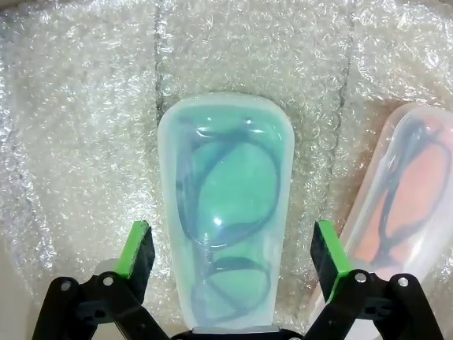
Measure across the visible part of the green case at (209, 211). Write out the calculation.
True span ≈ 6.4 cm
Endpoints: (165, 211), (287, 211)
Span in the image = 287 − 165 = 122 px
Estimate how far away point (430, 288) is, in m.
0.162
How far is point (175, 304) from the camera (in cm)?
19.0
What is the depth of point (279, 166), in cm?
13.3
